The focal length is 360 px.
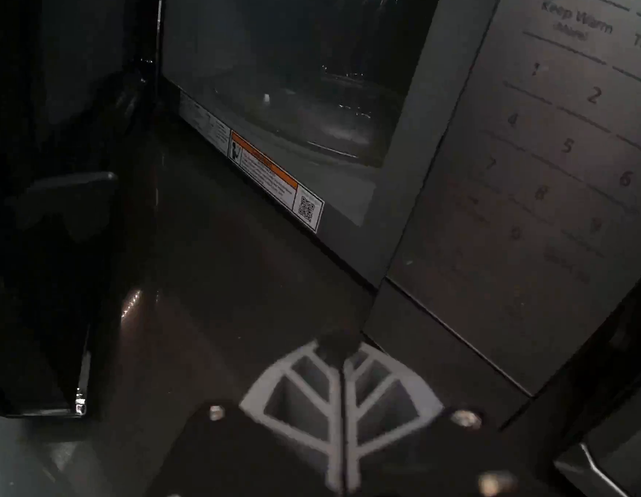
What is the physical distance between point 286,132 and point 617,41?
0.244 metres

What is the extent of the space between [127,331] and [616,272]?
0.719 ft

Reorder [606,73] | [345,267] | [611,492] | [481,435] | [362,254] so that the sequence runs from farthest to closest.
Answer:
[345,267] > [362,254] > [611,492] > [606,73] > [481,435]

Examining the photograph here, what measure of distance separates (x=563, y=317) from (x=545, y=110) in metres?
0.072

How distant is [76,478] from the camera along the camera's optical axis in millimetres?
124

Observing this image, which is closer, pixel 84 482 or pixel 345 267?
pixel 84 482

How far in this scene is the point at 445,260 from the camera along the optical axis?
14.9 centimetres

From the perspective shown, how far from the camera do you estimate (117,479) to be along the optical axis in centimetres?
12.8

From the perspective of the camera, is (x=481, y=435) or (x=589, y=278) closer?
(x=481, y=435)

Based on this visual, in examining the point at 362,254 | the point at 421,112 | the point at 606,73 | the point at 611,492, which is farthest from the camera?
the point at 362,254

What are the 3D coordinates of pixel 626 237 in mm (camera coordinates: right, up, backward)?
(95, 3, -96)

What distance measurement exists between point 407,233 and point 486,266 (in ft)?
0.126

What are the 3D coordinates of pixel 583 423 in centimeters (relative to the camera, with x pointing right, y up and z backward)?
(11.6, -7.8, -13.6)

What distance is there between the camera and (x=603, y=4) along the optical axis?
0.270 ft

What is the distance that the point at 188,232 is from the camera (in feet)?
0.851

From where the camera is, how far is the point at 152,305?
202mm

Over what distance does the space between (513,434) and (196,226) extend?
24.8 centimetres

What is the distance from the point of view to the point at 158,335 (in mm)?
188

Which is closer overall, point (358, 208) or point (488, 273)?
point (488, 273)

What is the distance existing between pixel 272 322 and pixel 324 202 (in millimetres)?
94

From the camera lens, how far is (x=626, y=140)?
0.090 meters

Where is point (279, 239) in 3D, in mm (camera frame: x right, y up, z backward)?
(-32, 7, -275)

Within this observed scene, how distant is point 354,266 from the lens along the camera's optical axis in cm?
24.7
